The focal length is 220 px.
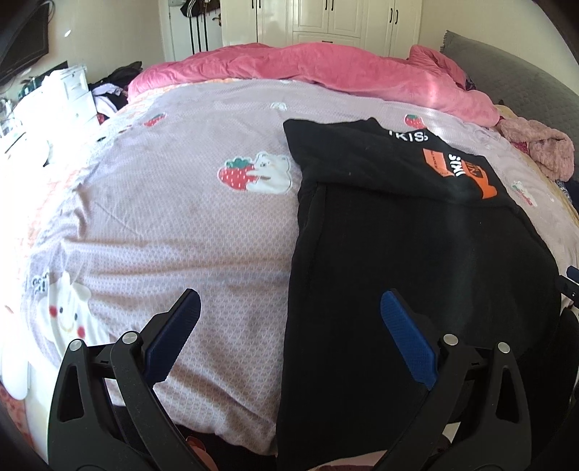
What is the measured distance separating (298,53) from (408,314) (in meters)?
0.74

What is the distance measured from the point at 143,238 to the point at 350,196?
217 mm

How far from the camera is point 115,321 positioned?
132 mm

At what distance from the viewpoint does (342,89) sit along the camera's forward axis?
501mm

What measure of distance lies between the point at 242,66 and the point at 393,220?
69.3 centimetres

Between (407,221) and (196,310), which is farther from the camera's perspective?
(407,221)

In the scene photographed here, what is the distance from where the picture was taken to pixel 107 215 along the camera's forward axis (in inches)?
8.37

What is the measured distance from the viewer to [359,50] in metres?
0.49

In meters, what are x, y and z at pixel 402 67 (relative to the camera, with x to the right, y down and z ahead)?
(0.341, -0.489, 0.467)

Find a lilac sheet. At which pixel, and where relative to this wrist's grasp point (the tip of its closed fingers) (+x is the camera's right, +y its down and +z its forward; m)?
[181,217], offset (-0.109, -0.048, 0.078)

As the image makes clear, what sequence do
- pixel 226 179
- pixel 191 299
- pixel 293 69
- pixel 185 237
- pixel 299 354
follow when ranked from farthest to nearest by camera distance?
pixel 293 69 → pixel 226 179 → pixel 185 237 → pixel 299 354 → pixel 191 299

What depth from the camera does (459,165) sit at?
0.28 m

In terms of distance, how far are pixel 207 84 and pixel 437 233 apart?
0.66m

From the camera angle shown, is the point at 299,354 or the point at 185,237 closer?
the point at 299,354

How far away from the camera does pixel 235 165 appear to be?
278mm

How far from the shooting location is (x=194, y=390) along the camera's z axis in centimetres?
11.2

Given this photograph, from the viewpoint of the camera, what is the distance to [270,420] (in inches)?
4.34

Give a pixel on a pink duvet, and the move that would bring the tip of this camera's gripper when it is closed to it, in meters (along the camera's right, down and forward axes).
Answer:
(326, 69), offset (0.107, -0.501, 0.384)

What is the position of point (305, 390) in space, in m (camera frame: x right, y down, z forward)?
(0.010, 0.100, 0.113)

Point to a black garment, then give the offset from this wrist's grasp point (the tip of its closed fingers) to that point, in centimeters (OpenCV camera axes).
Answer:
(416, 261), offset (11.5, -0.7, 4.5)
